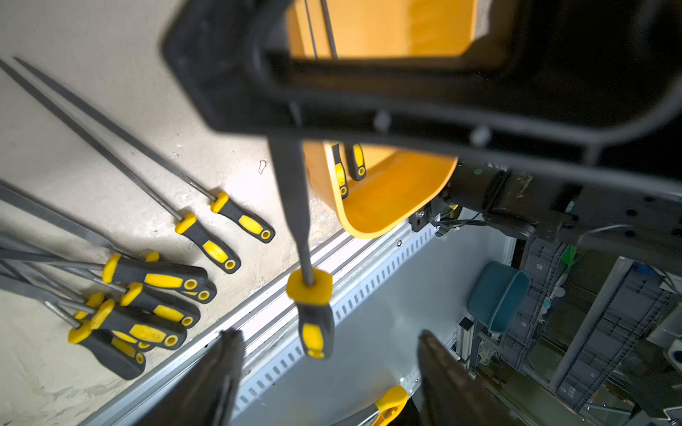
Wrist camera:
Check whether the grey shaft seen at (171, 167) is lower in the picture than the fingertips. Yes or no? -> no
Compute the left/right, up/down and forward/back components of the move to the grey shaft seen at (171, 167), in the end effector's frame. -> left: 10.8 centimeters; up: 3.8 centimeters; forward: 9.3 centimeters
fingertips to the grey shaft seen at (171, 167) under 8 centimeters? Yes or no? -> no
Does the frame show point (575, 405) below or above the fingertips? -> below
